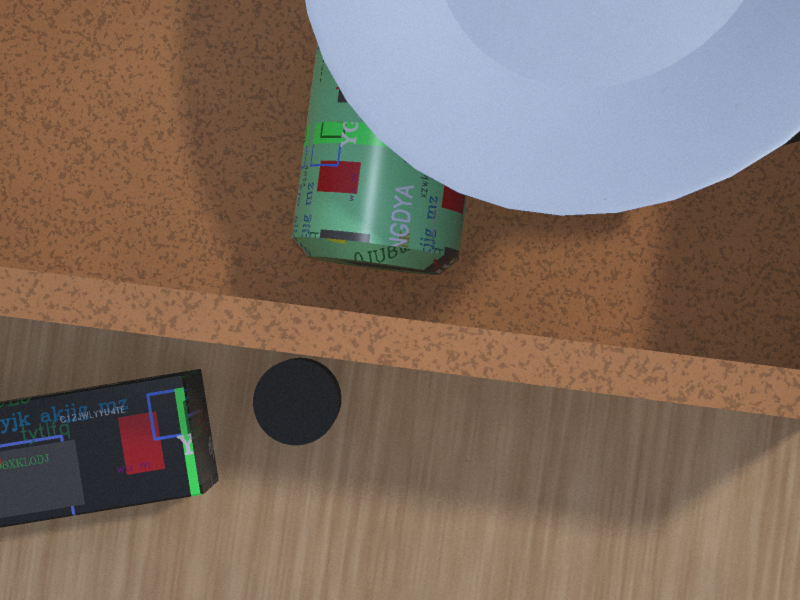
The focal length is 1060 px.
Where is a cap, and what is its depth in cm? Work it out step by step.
Location: (297, 401)
Edge pixels: (265, 432), (328, 369)
Size in pixels = √((328 - 265)² + (432 - 369)²) = 89 px
True size ≈ 3.4 cm
Depth = focal length · true size / size in pixels = 1060 · 3.4 / 89 = 40.5 cm
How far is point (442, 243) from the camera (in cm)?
36.8
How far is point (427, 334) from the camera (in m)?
0.301
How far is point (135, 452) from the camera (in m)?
0.385
